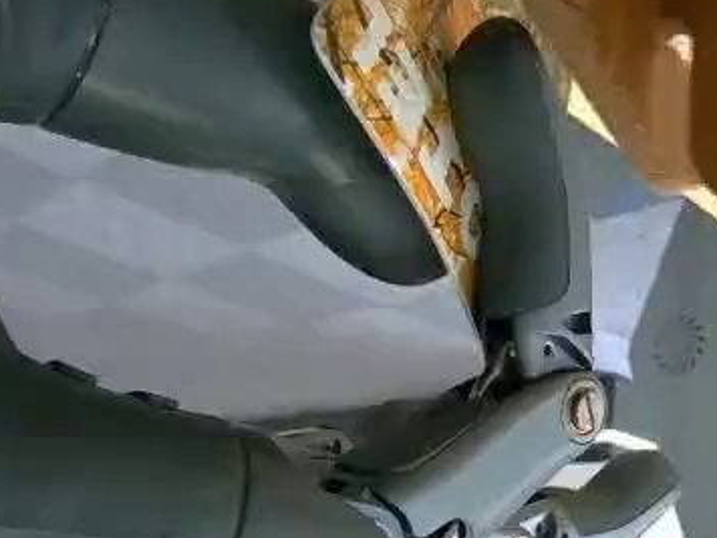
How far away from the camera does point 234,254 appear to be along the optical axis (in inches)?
107.30

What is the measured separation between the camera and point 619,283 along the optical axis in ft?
7.680

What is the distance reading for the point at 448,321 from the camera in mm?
2972

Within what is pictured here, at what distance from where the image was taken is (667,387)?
3.994 ft
